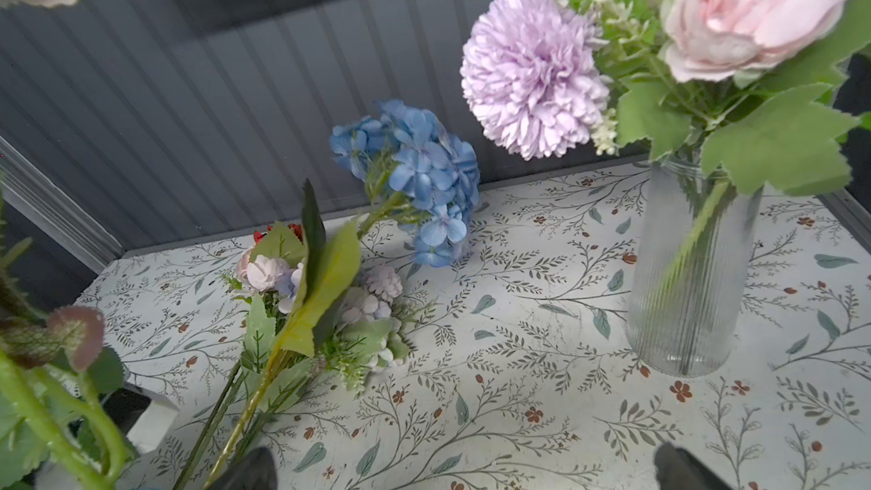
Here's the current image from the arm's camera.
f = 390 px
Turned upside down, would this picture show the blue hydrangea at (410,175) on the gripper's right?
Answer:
Yes.
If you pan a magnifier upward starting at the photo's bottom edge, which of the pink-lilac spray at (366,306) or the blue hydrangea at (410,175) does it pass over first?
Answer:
The pink-lilac spray.
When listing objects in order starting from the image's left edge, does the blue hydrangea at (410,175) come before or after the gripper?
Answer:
Before.
